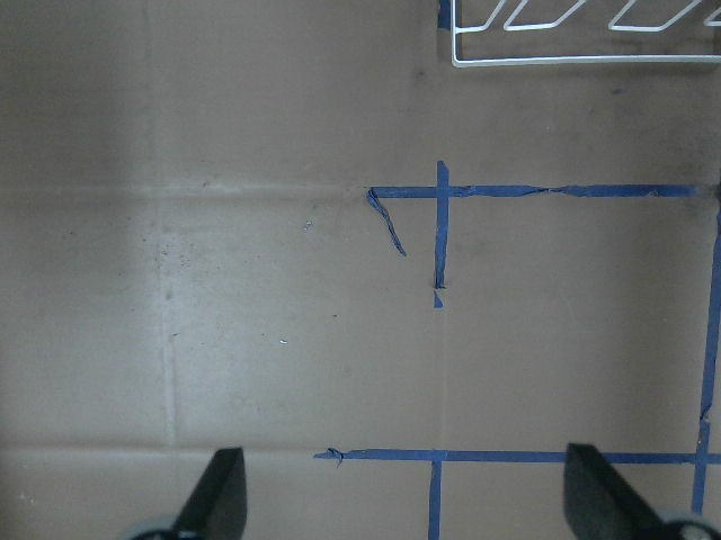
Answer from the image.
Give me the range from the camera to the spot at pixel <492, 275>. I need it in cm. 46.0 cm, roughly.
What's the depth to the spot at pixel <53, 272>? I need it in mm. Around 474 mm.
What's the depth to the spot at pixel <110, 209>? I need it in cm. About 46.4 cm from the camera.
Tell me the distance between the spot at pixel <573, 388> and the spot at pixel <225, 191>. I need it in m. About 0.357 m.
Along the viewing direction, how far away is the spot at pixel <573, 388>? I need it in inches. Approximately 18.5 in.
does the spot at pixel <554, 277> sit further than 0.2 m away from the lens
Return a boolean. True
